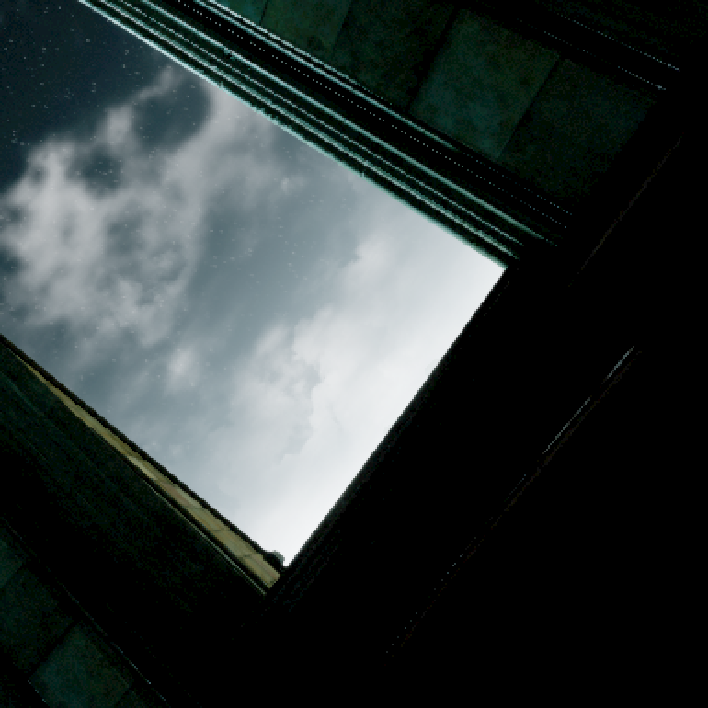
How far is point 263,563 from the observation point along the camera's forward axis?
723 cm

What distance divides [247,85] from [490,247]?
1528 mm

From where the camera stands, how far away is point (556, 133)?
6.83 feet

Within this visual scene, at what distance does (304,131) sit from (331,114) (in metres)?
0.22

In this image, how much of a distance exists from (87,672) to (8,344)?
16.3 ft

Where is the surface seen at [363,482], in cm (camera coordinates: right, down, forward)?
(3, 63, 301)

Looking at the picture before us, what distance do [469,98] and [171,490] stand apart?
582 cm

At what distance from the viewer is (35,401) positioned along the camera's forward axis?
11.5 ft

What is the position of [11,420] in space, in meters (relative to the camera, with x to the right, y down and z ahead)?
(-2.08, 0.40, 3.40)

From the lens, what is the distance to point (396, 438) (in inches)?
117

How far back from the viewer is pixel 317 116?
2868 millimetres

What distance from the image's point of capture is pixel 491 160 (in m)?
2.24

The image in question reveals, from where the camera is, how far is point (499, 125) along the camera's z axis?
215cm

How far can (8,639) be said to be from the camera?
2.82 metres

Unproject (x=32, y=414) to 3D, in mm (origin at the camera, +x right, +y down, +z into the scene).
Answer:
(-1973, 366, 3448)

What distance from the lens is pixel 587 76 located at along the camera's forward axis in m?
1.98
